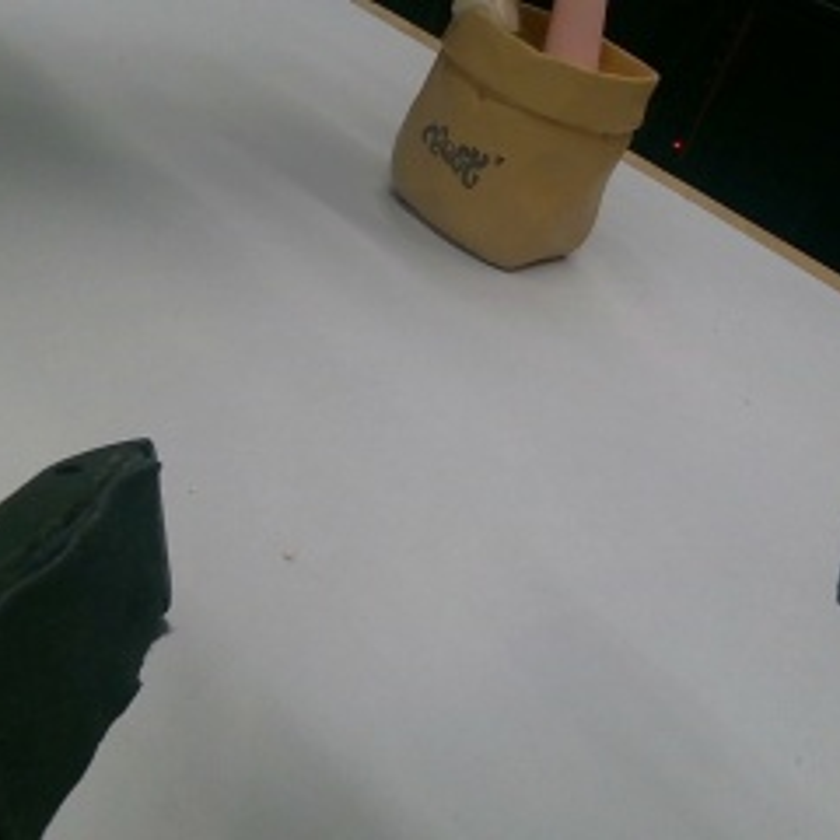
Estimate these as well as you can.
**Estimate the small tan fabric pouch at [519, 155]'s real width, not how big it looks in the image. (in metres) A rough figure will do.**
Just about 0.08 m.

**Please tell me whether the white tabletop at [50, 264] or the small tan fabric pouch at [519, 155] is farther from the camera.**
I'd go with the small tan fabric pouch.

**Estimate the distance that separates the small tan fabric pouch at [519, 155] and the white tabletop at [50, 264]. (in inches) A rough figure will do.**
approx 6 in

